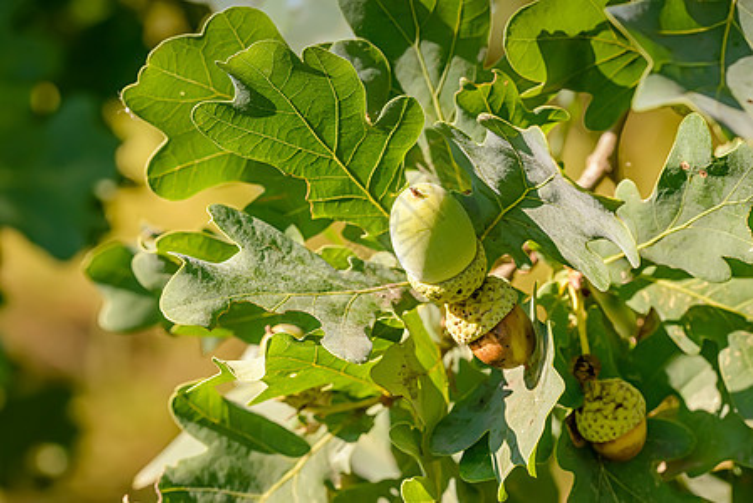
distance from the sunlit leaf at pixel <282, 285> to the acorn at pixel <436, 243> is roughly 1.7 inches
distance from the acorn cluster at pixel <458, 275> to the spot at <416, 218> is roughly 0.8 inches
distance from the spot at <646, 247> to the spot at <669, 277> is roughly 1.0 inches
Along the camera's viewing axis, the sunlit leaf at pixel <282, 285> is 13.4 inches out.
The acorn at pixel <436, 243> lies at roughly 12.7 inches from the camera.
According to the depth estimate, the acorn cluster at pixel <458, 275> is 13.1 inches from the camera.
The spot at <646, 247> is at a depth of 13.7 inches.
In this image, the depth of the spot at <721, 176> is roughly 12.9 inches.
